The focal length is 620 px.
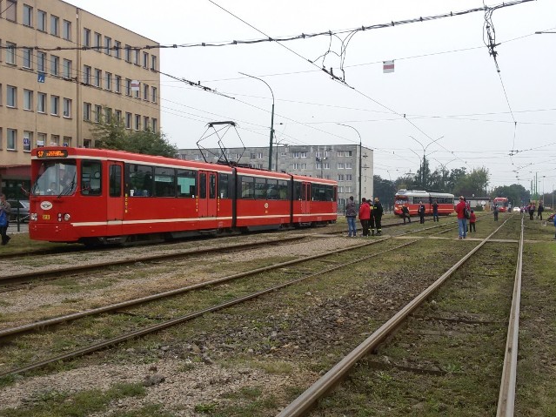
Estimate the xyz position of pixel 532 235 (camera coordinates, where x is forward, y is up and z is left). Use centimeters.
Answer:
(2952, -130, -1231)

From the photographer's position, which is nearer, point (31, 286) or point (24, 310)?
point (24, 310)

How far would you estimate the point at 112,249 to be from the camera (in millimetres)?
18204

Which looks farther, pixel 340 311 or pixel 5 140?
pixel 5 140

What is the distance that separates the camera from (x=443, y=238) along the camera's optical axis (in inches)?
991

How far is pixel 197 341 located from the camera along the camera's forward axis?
270 inches

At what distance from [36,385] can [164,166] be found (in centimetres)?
1548

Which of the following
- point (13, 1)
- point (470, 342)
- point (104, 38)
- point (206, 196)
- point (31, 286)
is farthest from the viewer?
point (104, 38)

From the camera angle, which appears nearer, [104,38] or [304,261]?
[304,261]

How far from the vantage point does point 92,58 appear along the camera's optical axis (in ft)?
169

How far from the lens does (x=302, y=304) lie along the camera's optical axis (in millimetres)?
9298

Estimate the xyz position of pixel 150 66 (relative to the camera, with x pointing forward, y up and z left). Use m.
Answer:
(58.94, 13.47, 12.14)

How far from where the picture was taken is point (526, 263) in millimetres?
15953

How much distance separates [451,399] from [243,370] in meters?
1.90

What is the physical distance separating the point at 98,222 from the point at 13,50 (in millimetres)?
33526

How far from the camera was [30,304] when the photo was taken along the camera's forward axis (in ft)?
29.3

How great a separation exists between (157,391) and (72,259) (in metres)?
10.7

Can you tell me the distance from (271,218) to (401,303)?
770 inches

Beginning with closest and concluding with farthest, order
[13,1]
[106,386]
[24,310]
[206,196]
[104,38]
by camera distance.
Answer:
[106,386] → [24,310] → [206,196] → [13,1] → [104,38]

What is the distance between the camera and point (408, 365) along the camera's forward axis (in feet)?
19.8

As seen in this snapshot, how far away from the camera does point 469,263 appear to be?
1554 cm

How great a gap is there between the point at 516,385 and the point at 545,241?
20.8m

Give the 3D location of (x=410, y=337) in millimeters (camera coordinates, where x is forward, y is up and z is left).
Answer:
(7206, -1511, -1552)
